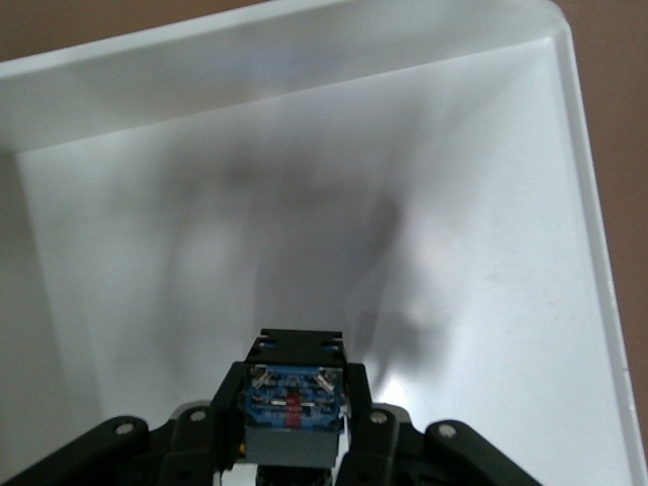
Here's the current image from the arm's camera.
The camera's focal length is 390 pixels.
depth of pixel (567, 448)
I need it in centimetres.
About 19.3 centimetres from the camera.
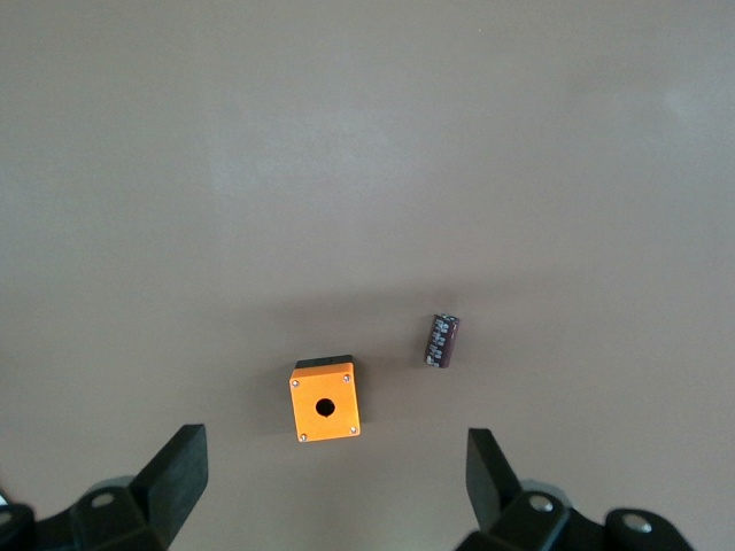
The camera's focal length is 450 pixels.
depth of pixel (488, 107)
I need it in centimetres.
About 52.4 centimetres from the camera.
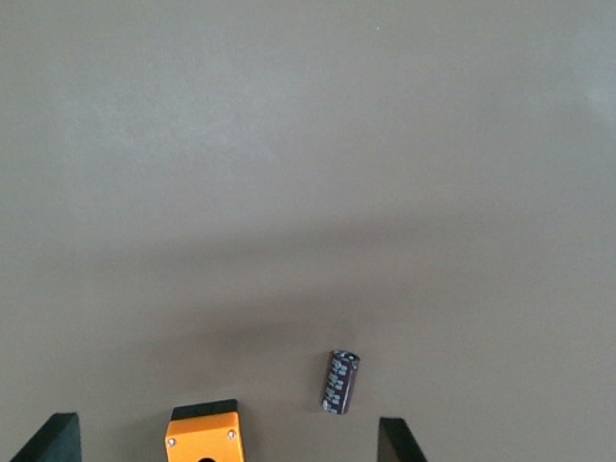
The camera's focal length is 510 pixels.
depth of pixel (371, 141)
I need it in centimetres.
About 53.4 centimetres from the camera.
